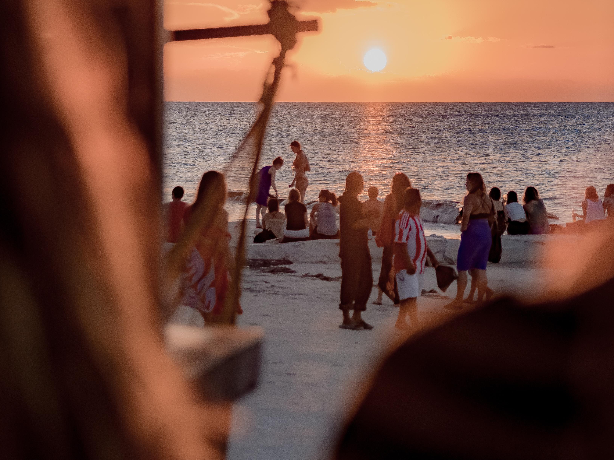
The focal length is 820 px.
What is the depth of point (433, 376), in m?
2.250
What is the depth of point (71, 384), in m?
2.281
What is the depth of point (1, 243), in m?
2.217
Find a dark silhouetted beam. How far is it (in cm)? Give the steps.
Location: (239, 31)
Opposite edges: (171, 36), (317, 25)
Apparent span = √((317 − 171)² + (36 − 25)²) = 146 px
Actual span ≈ 78.0 cm
Depth = focal length × actual span / apparent span = 820 × 78.0 / 146 = 438.1 cm
